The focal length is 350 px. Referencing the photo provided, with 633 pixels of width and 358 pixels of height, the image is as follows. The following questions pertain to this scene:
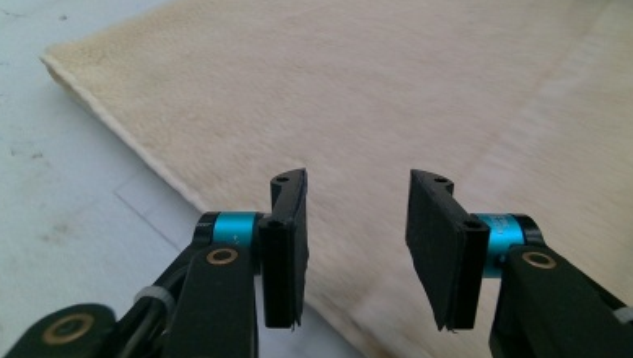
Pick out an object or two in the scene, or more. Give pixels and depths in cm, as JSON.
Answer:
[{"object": "towel", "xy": [386, 93], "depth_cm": 21.8}]

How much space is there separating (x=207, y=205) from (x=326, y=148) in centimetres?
6.8

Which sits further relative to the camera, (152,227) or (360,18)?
(360,18)

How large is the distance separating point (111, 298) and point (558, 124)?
0.807 ft

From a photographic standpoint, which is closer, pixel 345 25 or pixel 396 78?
pixel 396 78

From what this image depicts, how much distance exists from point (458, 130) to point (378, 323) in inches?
4.65

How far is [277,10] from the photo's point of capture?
276 millimetres

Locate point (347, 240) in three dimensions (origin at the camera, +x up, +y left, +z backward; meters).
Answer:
(-0.028, -0.014, -0.160)

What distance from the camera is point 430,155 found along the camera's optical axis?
0.189 m

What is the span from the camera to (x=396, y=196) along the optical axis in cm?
17.3

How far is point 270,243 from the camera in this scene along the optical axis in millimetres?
74

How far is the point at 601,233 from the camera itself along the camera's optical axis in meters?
0.160

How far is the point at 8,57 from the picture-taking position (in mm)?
242

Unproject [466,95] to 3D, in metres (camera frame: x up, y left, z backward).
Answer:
(0.052, -0.093, -0.217)

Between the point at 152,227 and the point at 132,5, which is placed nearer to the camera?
the point at 152,227

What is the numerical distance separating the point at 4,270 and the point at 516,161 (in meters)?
0.247

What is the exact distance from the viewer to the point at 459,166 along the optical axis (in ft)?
0.603

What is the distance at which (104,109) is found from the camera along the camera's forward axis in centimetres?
20.5
